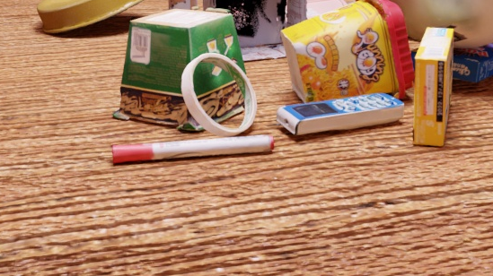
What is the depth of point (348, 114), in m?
0.82
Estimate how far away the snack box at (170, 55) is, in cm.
87.2
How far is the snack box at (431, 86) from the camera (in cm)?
82.8
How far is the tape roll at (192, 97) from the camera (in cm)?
80.7
